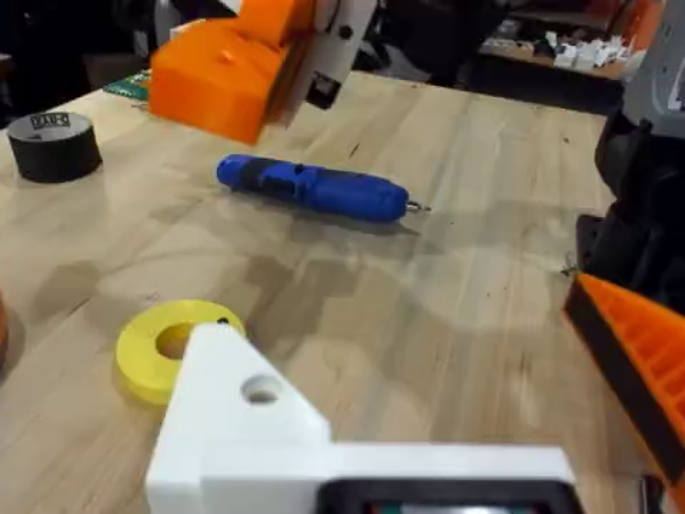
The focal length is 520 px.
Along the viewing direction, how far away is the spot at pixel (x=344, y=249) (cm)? 50.4 centimetres
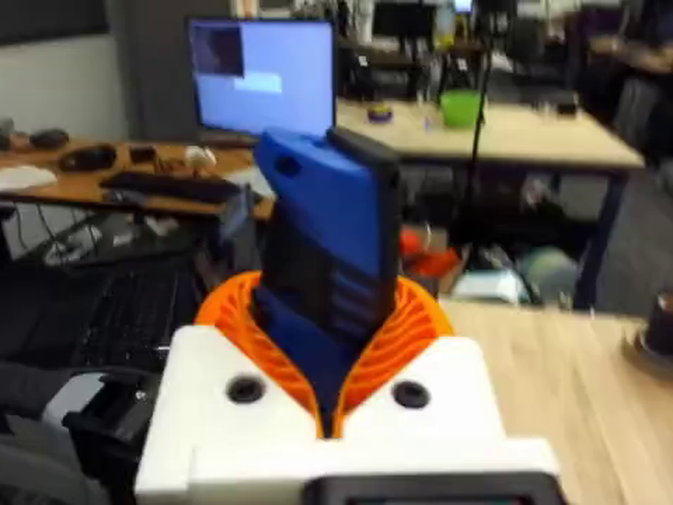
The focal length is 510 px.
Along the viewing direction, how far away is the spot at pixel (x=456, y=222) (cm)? 238.4 centimetres
